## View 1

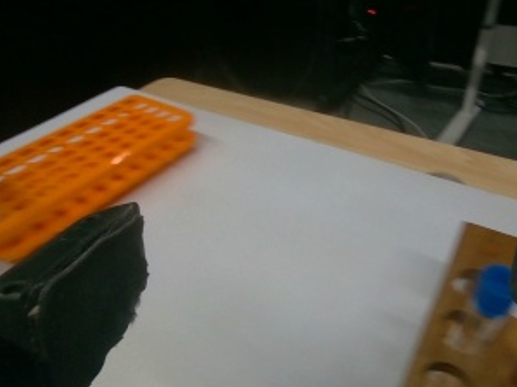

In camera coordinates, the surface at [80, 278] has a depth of 6.5 cm.
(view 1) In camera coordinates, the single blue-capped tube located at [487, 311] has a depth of 14.6 cm.
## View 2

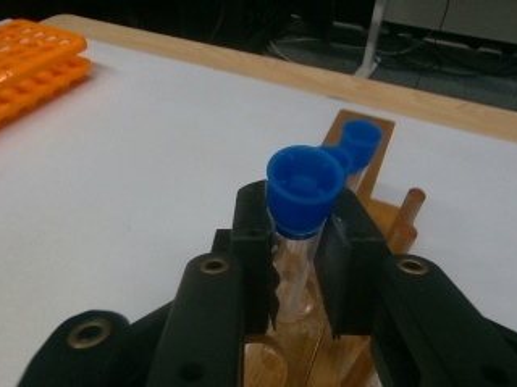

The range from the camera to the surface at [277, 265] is 9.4 cm.
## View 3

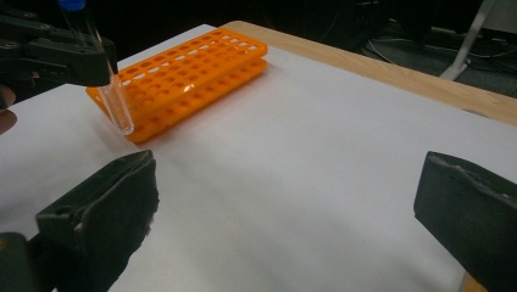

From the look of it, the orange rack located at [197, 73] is 36.1 cm from the camera.
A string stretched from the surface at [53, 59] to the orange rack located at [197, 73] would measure 21.2 cm.
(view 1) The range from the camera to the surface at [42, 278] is 5.9 cm.
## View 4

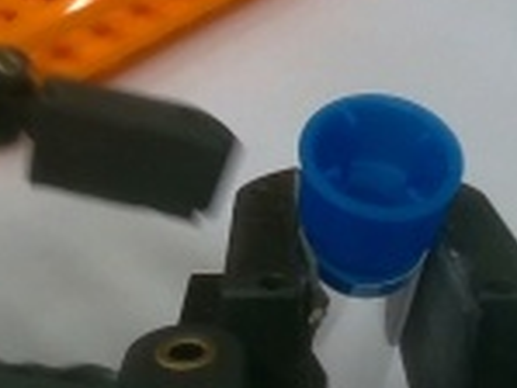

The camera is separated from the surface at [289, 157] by 30.8 cm.
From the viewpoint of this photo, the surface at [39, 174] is 15.1 cm away.
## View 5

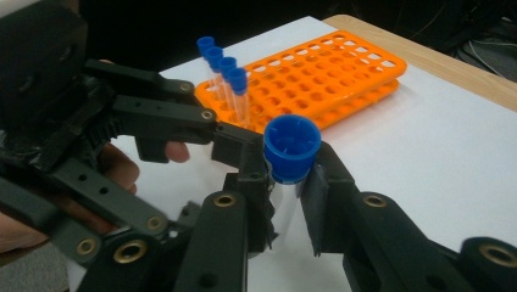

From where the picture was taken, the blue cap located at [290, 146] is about 9.5 cm away.
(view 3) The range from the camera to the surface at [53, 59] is 15.7 cm.
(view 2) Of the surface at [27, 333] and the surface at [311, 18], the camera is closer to the surface at [27, 333].
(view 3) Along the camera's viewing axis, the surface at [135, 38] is 105.4 cm out.
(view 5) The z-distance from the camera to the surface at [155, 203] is 27.7 cm.
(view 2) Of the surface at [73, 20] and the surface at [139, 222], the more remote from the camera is the surface at [73, 20].
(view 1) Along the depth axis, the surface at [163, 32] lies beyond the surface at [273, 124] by 95.8 cm.
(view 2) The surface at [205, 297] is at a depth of 6.1 cm.
